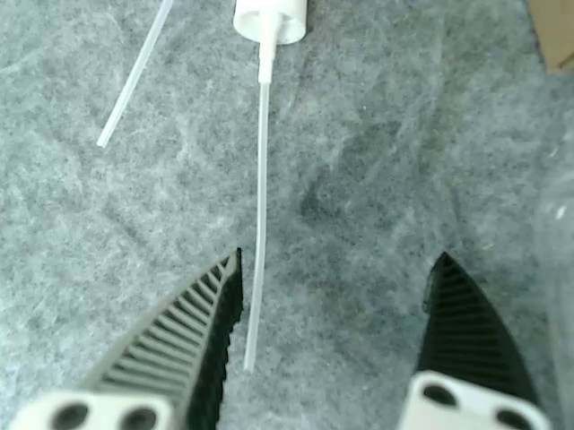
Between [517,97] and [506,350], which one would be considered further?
[517,97]

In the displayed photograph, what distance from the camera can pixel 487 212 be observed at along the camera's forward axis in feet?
0.40

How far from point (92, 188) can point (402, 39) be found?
114 mm

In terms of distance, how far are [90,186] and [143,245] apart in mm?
28

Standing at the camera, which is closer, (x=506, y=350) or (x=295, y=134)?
(x=506, y=350)

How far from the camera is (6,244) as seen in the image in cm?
14.7

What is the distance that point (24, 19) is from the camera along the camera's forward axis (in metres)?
0.15

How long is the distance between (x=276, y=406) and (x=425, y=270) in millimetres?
65

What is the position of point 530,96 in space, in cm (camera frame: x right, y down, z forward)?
(7.3, -3.6, 12.1)

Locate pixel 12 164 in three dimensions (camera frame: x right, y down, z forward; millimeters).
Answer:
(-99, -20, 146)

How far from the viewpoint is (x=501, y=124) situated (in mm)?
122

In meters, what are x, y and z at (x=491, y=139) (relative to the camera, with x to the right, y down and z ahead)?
(0.062, -0.024, 0.123)

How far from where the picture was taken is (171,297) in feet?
0.34

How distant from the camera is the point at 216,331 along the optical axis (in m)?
0.09

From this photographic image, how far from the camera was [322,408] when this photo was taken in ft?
0.43

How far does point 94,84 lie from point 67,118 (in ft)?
0.05

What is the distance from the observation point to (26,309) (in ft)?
0.48

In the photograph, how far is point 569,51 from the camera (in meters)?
0.11

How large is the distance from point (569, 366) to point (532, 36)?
0.10 meters

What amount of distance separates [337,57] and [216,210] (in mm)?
63
